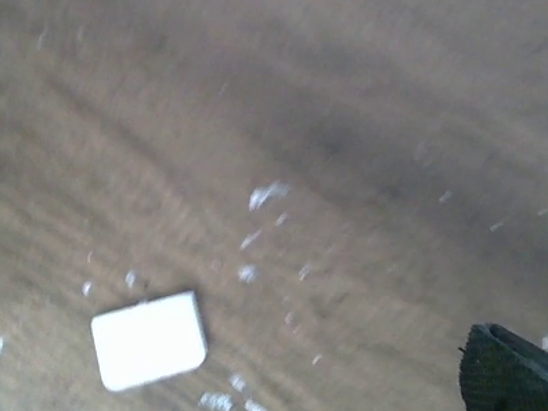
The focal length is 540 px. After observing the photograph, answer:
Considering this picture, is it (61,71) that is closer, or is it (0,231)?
(0,231)

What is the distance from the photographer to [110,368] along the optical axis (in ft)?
0.882

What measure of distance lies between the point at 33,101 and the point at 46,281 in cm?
10.7

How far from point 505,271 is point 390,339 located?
0.079 meters

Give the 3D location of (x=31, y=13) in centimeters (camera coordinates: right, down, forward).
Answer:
(-15.3, -12.1, 31.8)

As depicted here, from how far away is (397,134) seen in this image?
1.099ft

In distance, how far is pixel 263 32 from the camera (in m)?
0.339

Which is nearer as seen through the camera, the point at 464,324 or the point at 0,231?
the point at 0,231

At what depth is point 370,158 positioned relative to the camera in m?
0.328

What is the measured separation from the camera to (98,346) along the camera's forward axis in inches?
10.62

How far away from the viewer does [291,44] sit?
1.115 feet

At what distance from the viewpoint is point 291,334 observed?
29.6 cm

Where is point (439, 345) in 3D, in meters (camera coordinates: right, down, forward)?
(0.088, 0.075, 0.307)

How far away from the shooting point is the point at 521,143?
1.136ft

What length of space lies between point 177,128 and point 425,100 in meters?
0.156

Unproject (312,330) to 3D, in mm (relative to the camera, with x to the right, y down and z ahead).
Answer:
(20, 66, 298)

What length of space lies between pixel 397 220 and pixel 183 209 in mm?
123

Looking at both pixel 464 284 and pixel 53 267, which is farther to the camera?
pixel 464 284

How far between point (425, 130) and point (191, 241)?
158 mm

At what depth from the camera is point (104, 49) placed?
320mm

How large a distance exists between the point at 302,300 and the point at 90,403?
12.1cm
